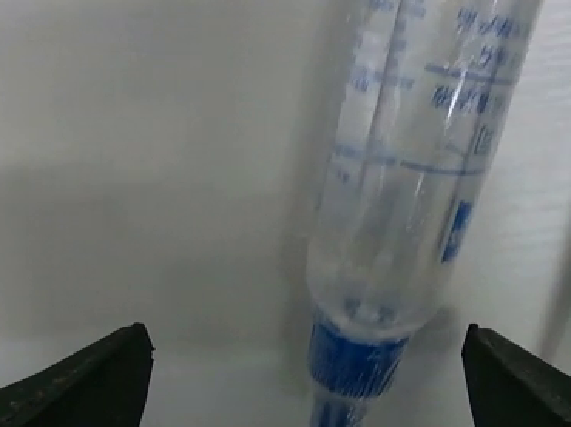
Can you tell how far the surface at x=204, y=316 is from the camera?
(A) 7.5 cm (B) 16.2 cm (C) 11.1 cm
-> B
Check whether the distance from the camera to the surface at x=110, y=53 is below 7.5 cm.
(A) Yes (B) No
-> B
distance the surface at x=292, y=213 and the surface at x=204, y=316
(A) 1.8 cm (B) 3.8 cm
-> B
